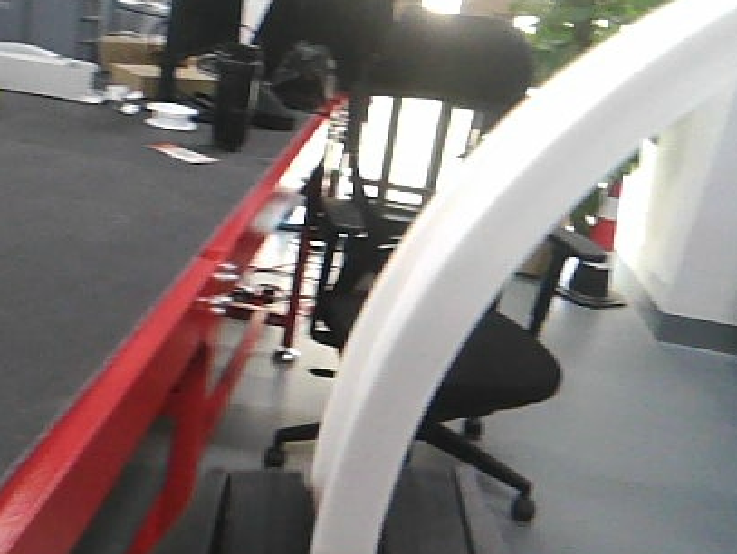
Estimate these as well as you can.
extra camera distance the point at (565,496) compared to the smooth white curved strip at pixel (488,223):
2000 millimetres
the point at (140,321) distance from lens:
958 millimetres
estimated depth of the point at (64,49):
2153 millimetres
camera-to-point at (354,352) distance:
108 millimetres
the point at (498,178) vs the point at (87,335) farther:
The point at (87,335)
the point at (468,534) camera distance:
98 millimetres
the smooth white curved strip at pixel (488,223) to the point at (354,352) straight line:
27 millimetres
